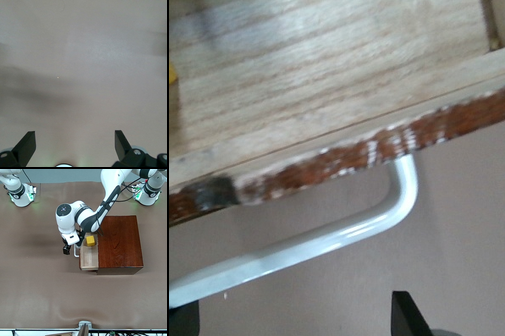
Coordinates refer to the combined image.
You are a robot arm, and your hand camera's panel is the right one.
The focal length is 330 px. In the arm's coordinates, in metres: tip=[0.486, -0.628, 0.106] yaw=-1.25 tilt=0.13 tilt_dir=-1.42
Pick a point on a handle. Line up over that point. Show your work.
Handle: pixel (297, 249)
Spot straight below the gripper: (286, 244)
Error right in the image ≈ 0.000 m
Error up in the image ≈ 0.039 m
Image right, in the arm's axes = (cos(yaw), sin(yaw)) = (cos(-1.25), sin(-1.25)) = (0.315, -0.949)
Image up, in the arm's axes = (-sin(yaw), cos(yaw)) = (0.949, 0.315)
Move = error right × image right + error up × image up = 0.000 × (0.315, -0.949) + 0.039 × (0.949, 0.315) = (0.037, 0.012) m
New position = tip + move = (0.486, -0.628) + (0.037, 0.012) = (0.523, -0.616) m
Distance to move = √(0.037² + 0.012²) = 0.039 m
Lined up already (within 0.02 m)? 0.039 ≥ 0.02, so no
